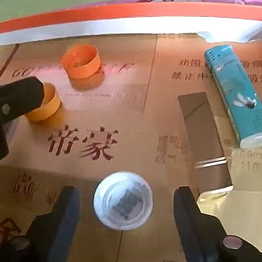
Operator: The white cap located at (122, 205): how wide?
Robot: approximately 3.1 centimeters
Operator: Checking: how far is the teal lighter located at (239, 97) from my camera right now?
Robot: approximately 14.8 centimeters
